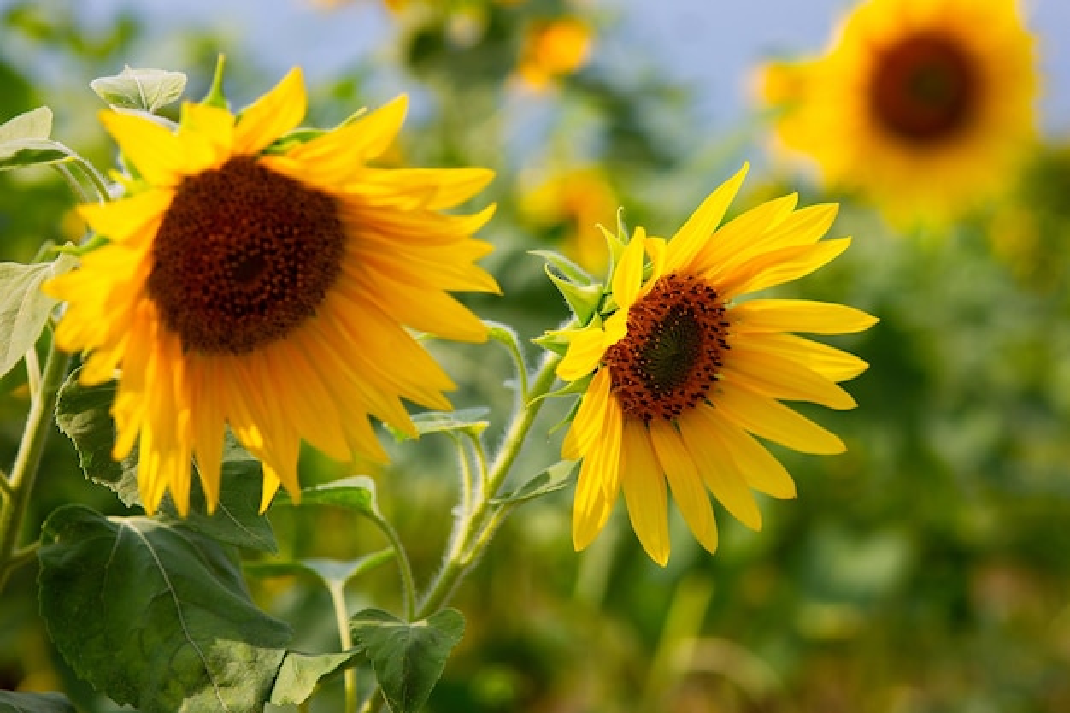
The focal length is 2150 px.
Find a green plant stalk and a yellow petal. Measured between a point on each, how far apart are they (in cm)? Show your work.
Green plant stalk: pixel (486, 506), depth ≈ 70.9 cm
Yellow petal: pixel (207, 426), depth ≈ 67.4 cm
Gap across the image ≈ 9.1 cm
Depth gap = 70.9 − 67.4 = 3.5 cm
Distance = √(gap across the image² + depth gap²) = √(9.1² + 3.5²) = 9.7 cm
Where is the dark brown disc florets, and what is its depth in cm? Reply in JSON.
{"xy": [243, 257], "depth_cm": 69.7}
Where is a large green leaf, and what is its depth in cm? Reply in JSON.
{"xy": [123, 474], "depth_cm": 66.9}
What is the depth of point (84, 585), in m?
0.687
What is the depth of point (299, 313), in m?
0.718
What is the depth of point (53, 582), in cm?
68.3
